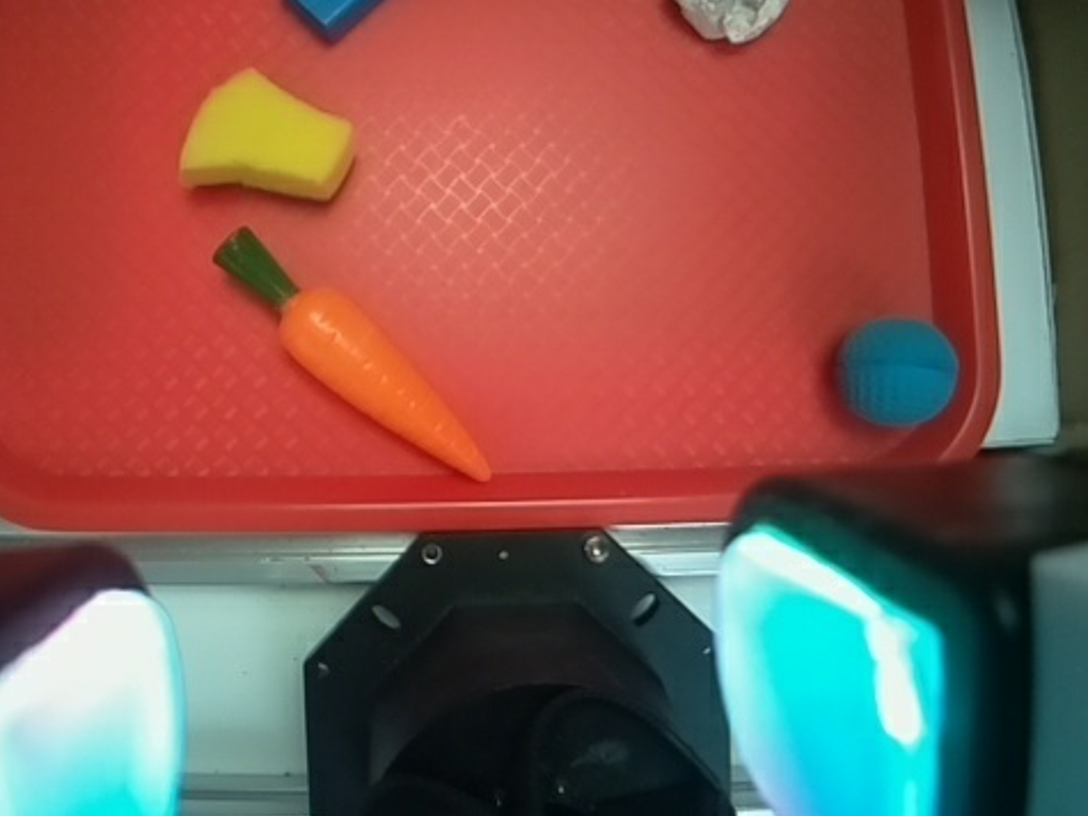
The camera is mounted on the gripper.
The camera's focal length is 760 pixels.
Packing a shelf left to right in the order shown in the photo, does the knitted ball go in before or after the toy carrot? after
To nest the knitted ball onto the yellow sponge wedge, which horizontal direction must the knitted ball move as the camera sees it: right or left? left
